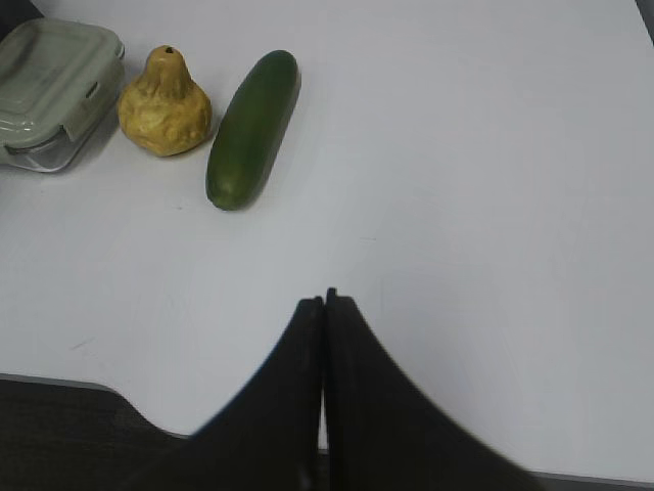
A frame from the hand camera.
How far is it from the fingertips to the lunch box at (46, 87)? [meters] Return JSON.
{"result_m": 0.381}

